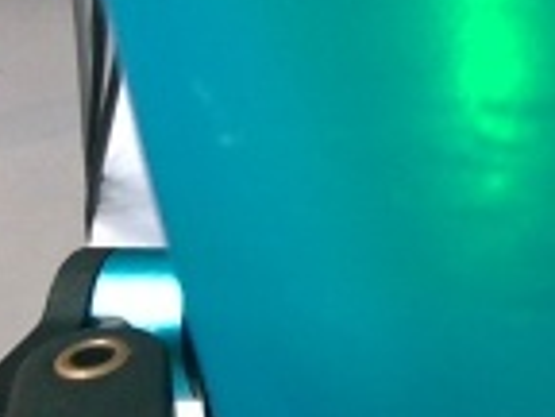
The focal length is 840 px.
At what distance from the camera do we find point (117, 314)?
9.2cm

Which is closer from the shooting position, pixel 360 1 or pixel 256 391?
pixel 360 1

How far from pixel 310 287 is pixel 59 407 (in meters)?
0.030

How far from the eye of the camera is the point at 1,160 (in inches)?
70.72

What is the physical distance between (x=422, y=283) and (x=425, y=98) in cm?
1.2

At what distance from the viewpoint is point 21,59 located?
2083 millimetres

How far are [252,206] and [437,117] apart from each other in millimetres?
14

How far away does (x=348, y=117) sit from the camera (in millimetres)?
43

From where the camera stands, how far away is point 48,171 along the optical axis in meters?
1.745

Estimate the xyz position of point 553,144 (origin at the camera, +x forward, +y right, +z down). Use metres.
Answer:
(0.041, 0.014, -0.003)

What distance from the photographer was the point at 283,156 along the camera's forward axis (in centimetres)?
4.6

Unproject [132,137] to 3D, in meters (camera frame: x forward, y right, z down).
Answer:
(0.426, -0.068, -0.035)

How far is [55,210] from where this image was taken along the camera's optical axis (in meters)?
1.654

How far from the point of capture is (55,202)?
1.673 m

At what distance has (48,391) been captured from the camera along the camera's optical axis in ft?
0.242

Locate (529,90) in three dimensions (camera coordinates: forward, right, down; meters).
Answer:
(0.039, 0.012, -0.006)

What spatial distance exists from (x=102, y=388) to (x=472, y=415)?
0.109 feet

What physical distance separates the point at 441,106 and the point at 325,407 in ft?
0.083
